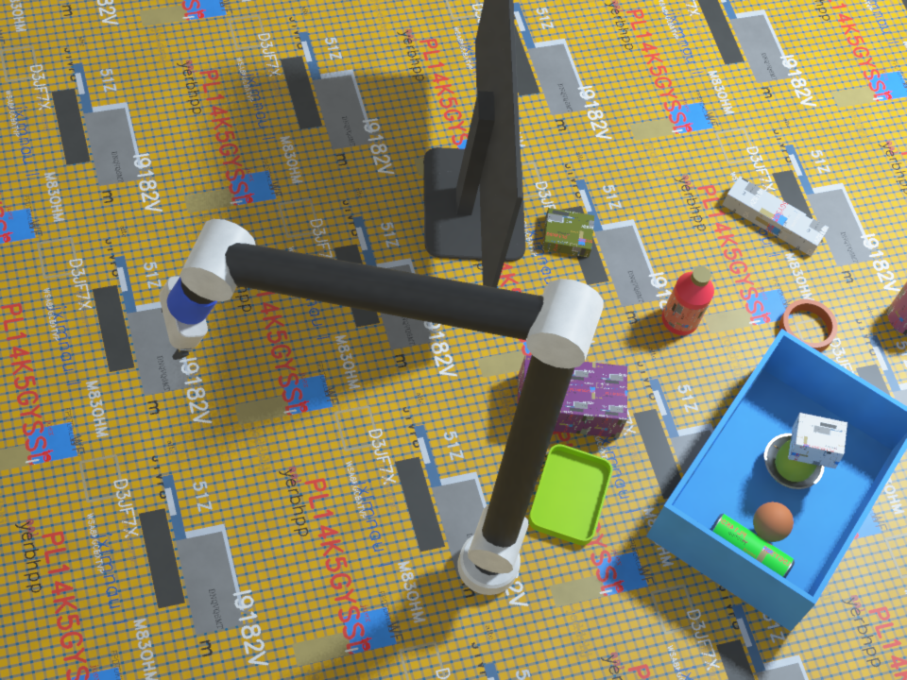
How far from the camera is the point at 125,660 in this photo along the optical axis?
7.951 feet

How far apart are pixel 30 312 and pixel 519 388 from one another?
782 mm

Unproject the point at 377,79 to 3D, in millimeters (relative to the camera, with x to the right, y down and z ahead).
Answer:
(-134, -458, 2980)

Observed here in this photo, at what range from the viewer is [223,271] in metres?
2.050

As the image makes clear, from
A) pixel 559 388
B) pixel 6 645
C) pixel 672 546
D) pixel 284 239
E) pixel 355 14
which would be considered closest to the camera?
pixel 559 388

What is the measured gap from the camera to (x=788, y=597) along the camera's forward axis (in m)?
2.500

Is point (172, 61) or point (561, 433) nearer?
point (561, 433)

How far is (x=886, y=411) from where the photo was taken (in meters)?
2.676

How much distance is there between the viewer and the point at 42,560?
248.0 cm

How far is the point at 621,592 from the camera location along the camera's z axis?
2.569 m

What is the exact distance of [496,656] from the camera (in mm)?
2495

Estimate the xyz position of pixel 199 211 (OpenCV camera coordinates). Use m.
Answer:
(-0.420, -0.213, 2.803)

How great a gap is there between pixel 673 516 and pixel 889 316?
2.002 ft

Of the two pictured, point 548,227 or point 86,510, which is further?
point 548,227

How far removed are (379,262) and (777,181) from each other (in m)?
0.731

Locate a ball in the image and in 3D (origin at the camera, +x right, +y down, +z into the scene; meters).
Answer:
(773,521), at (0.485, 0.276, 2.572)

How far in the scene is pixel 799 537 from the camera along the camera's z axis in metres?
2.647

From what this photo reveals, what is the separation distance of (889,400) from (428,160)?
86.6 cm
